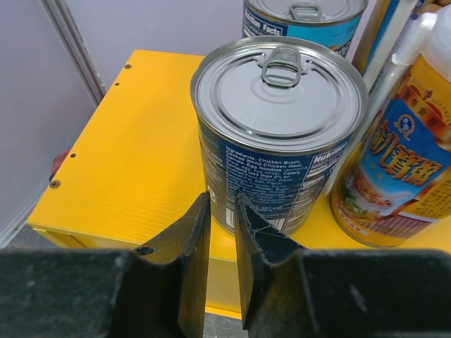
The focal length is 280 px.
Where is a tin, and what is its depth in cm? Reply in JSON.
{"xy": [279, 102], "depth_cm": 12.6}
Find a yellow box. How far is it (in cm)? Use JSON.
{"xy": [132, 179], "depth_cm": 23.7}
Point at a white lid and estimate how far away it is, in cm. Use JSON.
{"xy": [435, 52], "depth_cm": 10.4}
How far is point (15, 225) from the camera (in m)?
0.594
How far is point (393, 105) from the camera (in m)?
0.130
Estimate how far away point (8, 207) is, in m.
0.622
